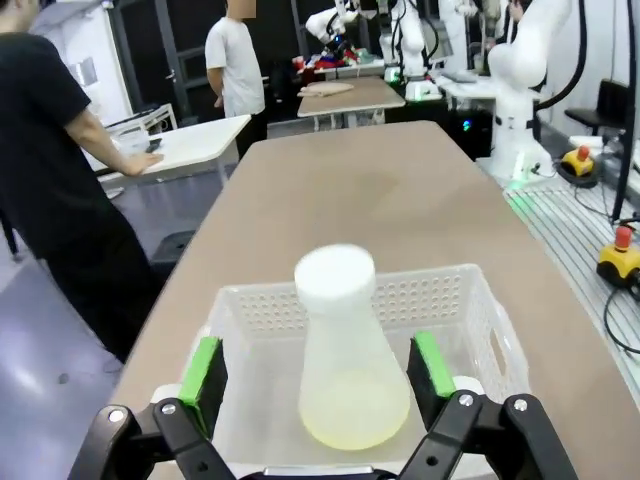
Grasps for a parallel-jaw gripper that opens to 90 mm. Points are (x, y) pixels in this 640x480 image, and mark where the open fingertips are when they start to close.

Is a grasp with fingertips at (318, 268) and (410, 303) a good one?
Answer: Yes

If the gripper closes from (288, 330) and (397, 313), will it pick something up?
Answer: Yes

